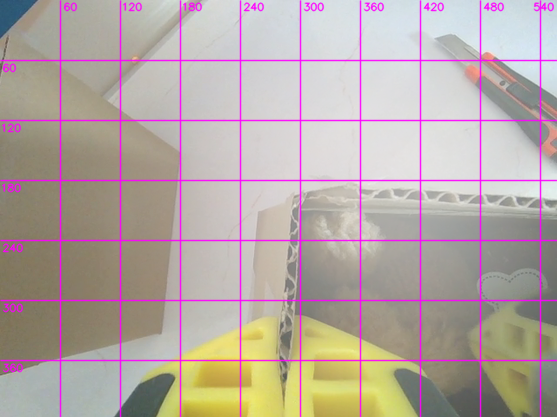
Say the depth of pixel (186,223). 42.8 centimeters.
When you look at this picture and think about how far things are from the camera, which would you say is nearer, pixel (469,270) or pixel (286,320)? Pixel (286,320).
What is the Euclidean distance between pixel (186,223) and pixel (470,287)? 32.9 centimeters.
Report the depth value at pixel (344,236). 16.8 centimeters.
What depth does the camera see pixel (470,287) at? 18.3 centimeters.
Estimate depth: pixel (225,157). 43.3 centimeters.
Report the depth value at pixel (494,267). 18.5 centimeters.
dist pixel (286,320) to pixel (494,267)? 16.1 centimeters.
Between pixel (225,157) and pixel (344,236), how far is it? 29.4 centimeters.
